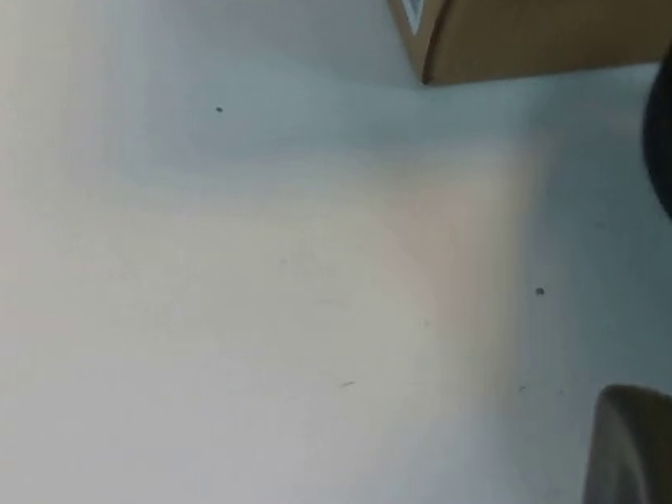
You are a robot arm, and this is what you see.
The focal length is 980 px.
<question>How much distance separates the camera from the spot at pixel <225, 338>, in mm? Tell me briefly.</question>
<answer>The estimated depth of the spot at pixel <225, 338> from the camera is 379 mm.</answer>
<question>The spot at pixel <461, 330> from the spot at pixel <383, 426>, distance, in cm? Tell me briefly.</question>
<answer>distance from the spot at pixel <461, 330> to the spot at pixel <383, 426> is roughly 5.2 cm</answer>
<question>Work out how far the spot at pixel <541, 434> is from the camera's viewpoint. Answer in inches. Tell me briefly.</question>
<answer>The range from the camera to the spot at pixel <541, 434> is 14.5 in.</answer>
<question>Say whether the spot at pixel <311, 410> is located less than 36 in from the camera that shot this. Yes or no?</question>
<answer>Yes</answer>
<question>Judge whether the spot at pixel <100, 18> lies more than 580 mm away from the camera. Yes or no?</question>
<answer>No</answer>
